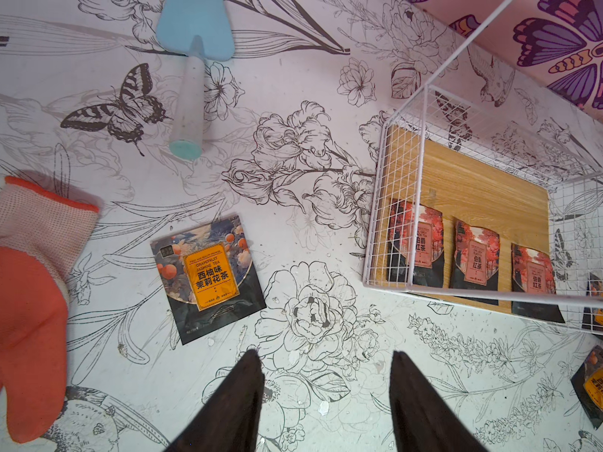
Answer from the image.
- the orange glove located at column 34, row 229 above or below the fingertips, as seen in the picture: above
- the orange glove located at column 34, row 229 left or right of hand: left
